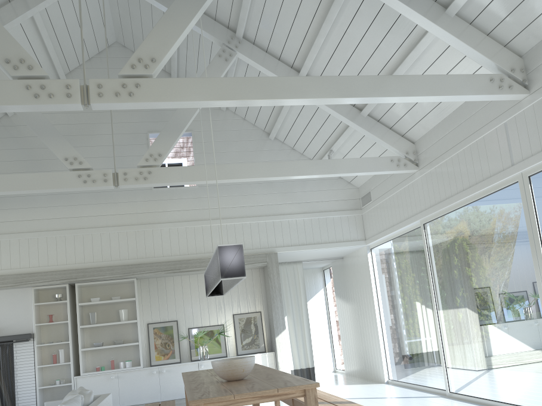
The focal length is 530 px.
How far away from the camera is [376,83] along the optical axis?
4787mm

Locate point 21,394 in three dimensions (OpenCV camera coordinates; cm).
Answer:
(-377, 289, 777)

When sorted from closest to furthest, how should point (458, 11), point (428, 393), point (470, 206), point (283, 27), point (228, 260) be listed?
point (228, 260), point (458, 11), point (470, 206), point (283, 27), point (428, 393)

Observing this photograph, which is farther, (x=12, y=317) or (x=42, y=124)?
(x=12, y=317)

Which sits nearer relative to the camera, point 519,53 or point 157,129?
point 519,53

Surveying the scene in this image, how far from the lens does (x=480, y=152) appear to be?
231 inches

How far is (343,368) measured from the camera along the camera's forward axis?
39.7 ft

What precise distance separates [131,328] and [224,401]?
18.6ft

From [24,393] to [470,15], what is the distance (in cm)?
774

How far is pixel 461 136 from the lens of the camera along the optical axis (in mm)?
6223

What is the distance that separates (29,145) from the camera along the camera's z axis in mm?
8682

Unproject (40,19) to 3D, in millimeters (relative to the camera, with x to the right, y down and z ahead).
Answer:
(-3095, -2458, 7384)

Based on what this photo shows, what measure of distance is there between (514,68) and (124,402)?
275 inches

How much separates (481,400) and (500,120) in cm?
323

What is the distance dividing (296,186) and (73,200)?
3.73 meters

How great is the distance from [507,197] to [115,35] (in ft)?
22.6

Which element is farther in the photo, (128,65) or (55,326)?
(55,326)

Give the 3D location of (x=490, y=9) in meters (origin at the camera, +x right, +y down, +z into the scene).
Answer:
(1.99, -1.74, 4.91)

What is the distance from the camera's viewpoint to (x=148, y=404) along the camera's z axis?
5840 mm

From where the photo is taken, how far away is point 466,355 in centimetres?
632

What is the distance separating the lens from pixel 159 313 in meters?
8.71

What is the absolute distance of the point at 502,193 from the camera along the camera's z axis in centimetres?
555

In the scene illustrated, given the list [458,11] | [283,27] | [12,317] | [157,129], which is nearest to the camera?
[458,11]
